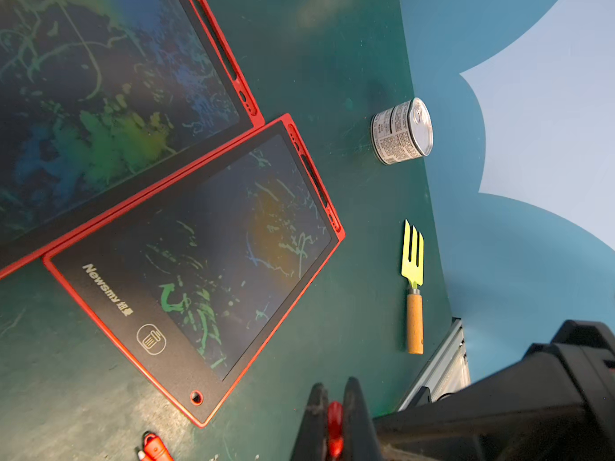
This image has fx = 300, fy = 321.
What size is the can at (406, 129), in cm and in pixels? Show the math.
Real size ≈ 8.8 cm
Edge pixels: (371, 138), (431, 124)
Size in pixels = √((431 - 371)² + (138 - 124)²) = 62 px
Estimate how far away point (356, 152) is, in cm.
38.4
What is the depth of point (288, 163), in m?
0.289
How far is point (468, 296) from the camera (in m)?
0.590
